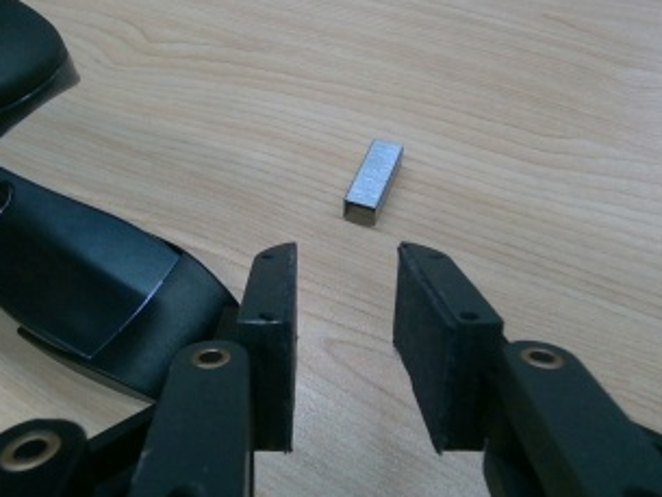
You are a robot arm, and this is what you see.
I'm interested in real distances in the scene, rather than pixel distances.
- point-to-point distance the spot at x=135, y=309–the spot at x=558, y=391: 12.1 cm
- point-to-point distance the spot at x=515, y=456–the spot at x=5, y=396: 14.9 cm
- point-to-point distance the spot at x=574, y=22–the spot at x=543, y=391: 26.0 cm
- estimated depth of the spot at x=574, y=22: 25.7 cm
